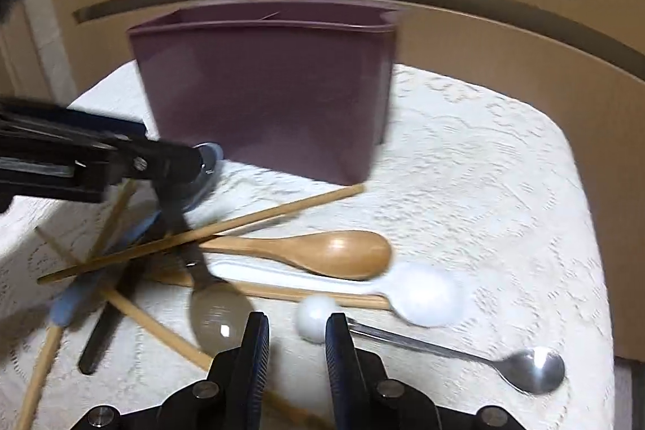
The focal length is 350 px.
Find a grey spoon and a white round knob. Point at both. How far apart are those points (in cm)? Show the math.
Grey spoon: pixel (217, 311), depth ≈ 16.0 cm
White round knob: pixel (315, 311), depth ≈ 15.0 cm
Difference in the image plane ≈ 4.6 cm
Depth difference = 16.0 - 15.0 = 1.0 cm
Total distance = sqrt(difference in the image plane^2 + depth difference^2) = sqrt(4.6^2 + 1.0^2) = 4.7 cm
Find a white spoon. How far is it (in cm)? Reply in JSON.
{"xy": [422, 292], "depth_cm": 15.7}
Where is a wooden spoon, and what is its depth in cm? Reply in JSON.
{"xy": [332, 251], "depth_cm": 17.5}
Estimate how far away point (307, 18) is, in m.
0.222
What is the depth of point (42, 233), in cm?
21.5
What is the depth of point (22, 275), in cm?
18.9
